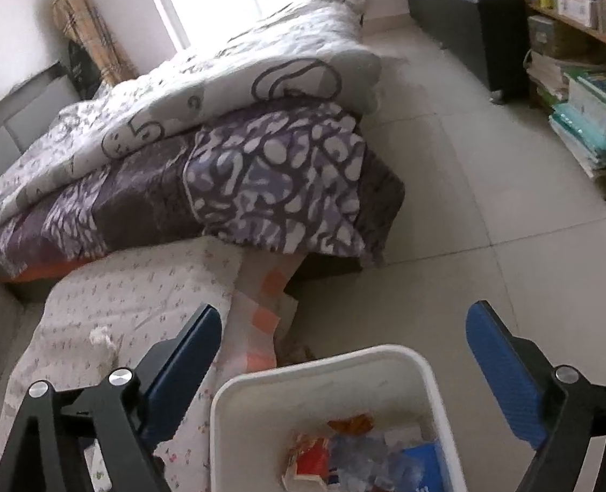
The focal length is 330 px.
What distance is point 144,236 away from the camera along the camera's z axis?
57.5 cm

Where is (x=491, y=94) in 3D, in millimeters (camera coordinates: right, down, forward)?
(636, -517, 916)

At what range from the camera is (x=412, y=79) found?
1219 mm

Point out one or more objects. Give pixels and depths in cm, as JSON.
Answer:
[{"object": "tissue", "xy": [101, 337], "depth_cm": 38.8}, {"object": "pale tiled floor", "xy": [464, 213], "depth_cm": 68.4}, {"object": "dark bench", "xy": [469, 9], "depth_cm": 72.1}, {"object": "bin", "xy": [329, 363], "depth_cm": 30.2}]

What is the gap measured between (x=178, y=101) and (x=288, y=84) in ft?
0.756

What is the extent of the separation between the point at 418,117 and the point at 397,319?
73.2cm

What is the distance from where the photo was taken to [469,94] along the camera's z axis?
1001 millimetres

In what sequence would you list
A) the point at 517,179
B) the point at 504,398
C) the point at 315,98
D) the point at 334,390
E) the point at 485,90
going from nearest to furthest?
the point at 504,398
the point at 334,390
the point at 315,98
the point at 517,179
the point at 485,90

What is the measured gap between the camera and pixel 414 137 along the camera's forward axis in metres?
0.938

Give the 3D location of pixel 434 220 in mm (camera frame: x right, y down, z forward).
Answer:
(296, -55, 706)

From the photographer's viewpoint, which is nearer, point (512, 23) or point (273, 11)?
point (512, 23)

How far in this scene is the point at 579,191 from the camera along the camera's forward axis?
576 millimetres

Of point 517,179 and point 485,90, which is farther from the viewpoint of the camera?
point 485,90

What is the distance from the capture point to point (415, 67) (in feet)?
4.258

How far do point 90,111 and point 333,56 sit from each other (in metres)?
1.852

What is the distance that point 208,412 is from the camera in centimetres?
30.9

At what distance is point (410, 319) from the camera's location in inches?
22.76

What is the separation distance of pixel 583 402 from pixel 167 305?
460 mm
